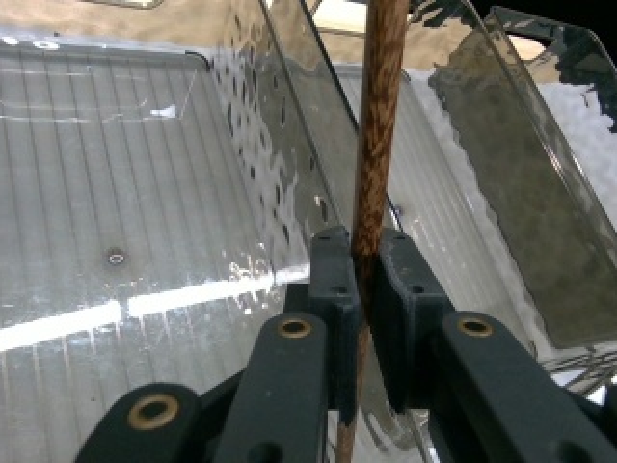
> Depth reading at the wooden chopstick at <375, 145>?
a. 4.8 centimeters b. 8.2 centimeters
b
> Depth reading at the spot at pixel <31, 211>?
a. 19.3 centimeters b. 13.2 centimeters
a
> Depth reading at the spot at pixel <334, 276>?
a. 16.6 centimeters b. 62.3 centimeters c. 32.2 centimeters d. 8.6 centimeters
d
